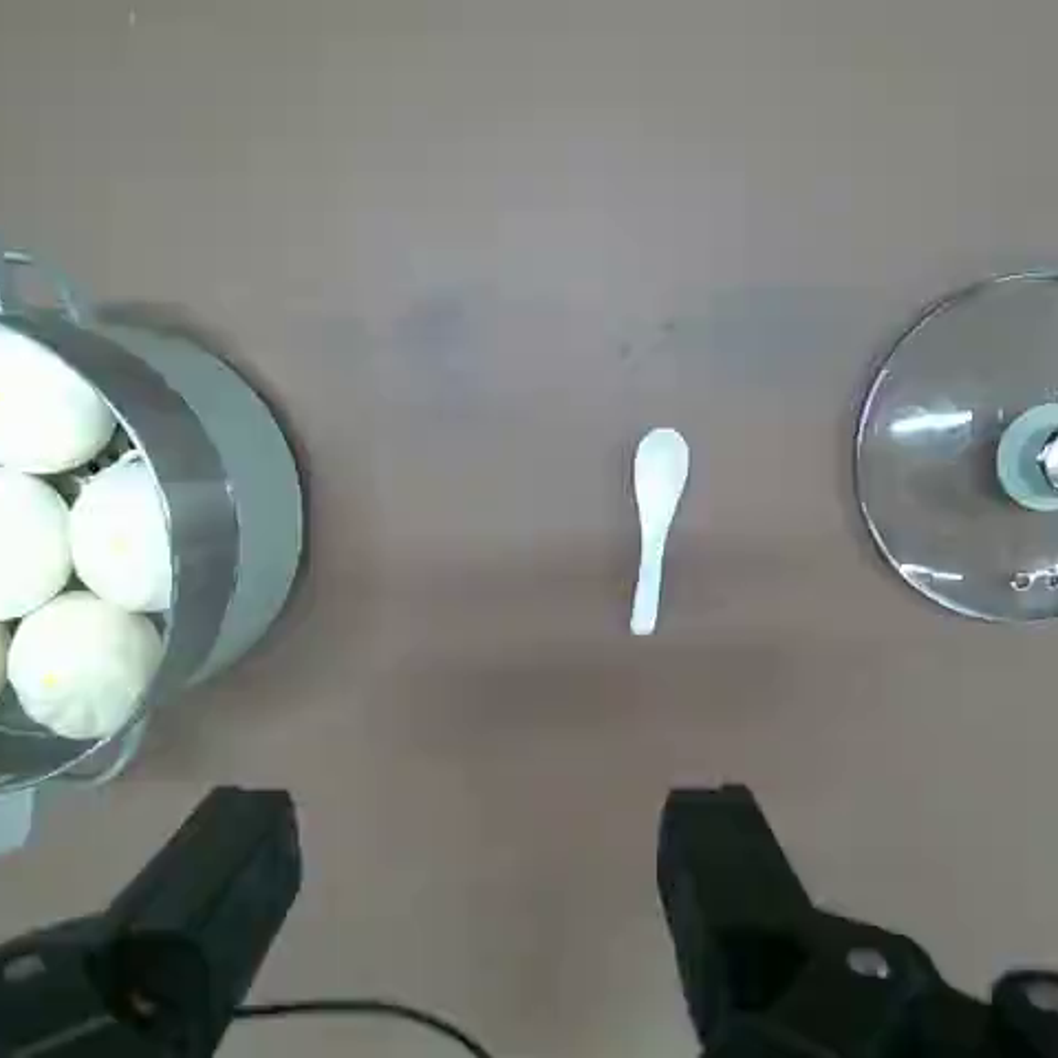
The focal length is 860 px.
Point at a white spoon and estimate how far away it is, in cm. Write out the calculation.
Location: (662, 452)
Edge pixels: (633, 633), (667, 429)
Span in pixels = sqrt((667 - 633)^2 + (633 - 429)^2) = 207 px
Physical span ≈ 14.5 cm
Depth = focal length * physical span / span in pixels = 860 * 14.5 / 207 = 60.2 cm
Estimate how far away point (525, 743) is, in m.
0.623
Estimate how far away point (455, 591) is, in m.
0.606
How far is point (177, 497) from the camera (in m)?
0.406
